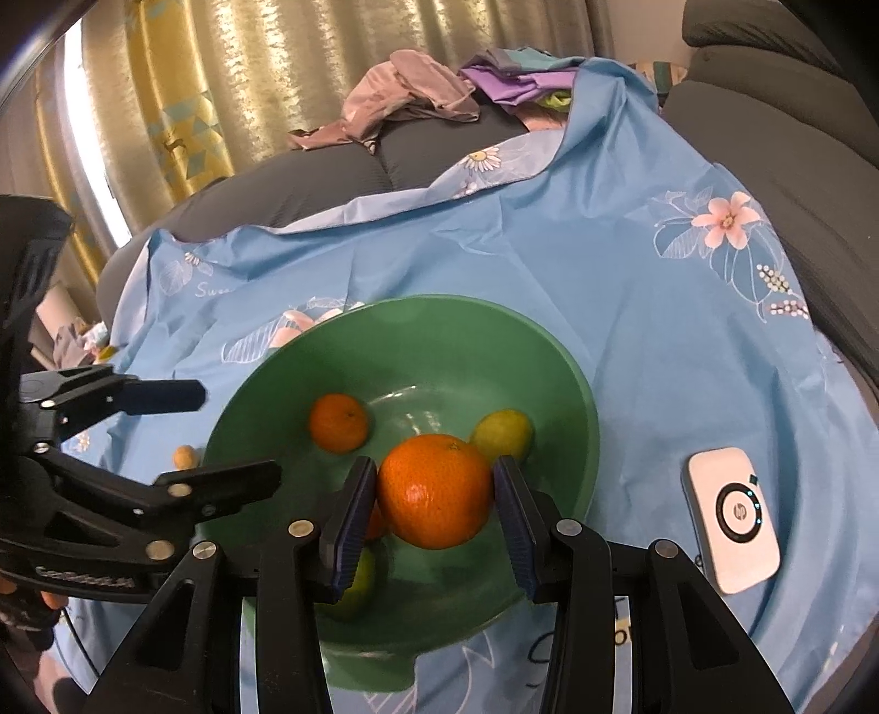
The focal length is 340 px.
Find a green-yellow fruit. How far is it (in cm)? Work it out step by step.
Position in the image: (505, 432)
Opposite edges: (486, 415), (525, 458)
Span in the image = sqrt((525 - 486)^2 + (458 - 415)^2) = 58 px
True span ≈ 3.3 cm
Distance = focal length * true span / span in the image = 340 * 3.3 / 58 = 19.3 cm
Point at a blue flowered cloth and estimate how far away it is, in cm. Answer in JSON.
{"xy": [602, 229], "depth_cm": 43.1}
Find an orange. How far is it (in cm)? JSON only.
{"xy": [434, 479], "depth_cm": 10.8}
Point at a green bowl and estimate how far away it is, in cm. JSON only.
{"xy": [432, 363], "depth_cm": 23.7}
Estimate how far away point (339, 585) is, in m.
0.07
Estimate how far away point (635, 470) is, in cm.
18.4
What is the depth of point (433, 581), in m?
0.16
